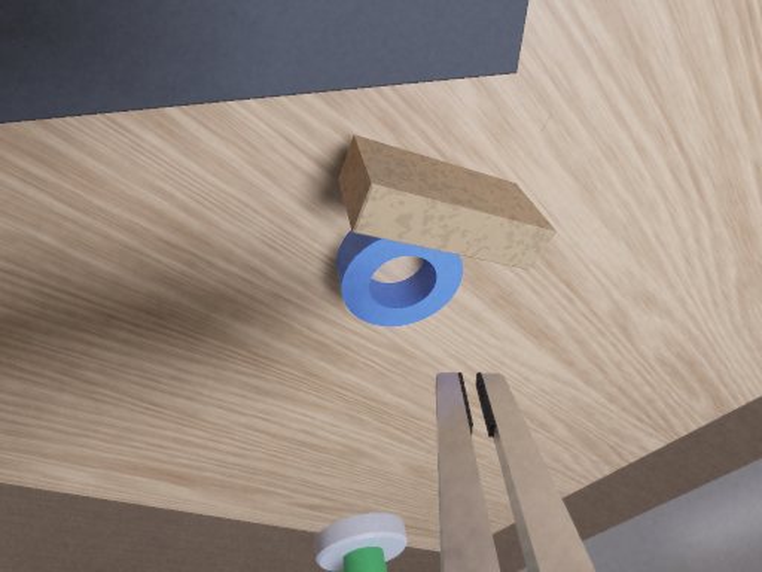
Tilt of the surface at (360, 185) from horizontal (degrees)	90
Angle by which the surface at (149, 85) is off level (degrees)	0
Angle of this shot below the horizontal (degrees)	47
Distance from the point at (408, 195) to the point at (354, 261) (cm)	5
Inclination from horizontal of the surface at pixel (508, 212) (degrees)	89
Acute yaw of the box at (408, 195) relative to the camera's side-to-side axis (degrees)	22
